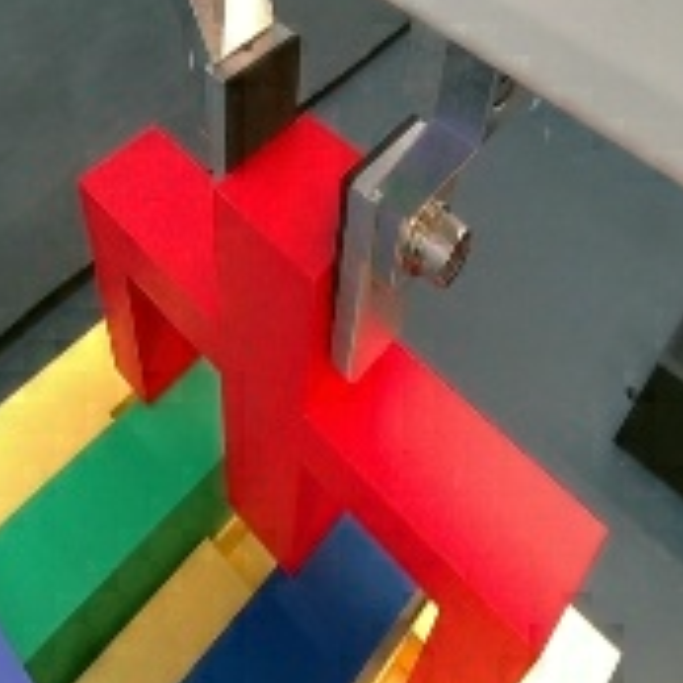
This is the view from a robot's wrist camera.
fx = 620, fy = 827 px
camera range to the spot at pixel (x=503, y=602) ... 129 mm.
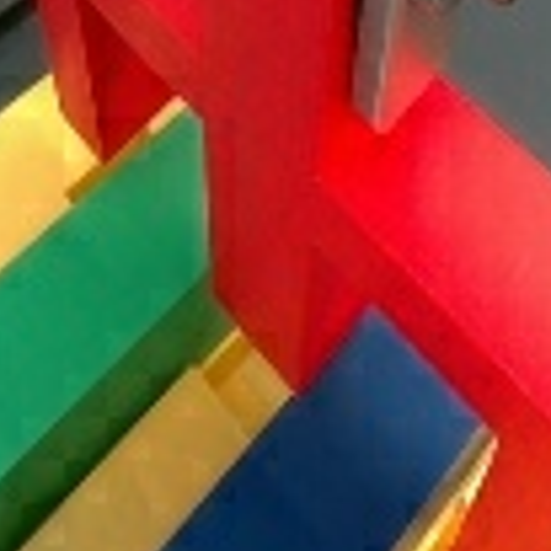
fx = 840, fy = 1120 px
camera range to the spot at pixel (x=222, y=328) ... 255 mm.
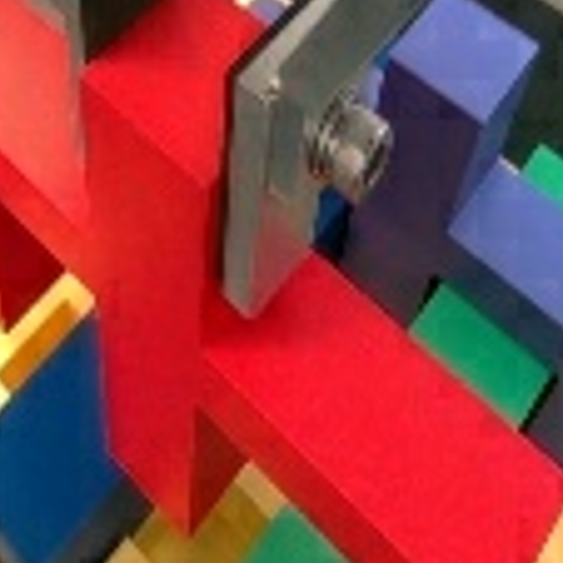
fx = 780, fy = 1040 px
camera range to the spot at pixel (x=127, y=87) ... 136 mm.
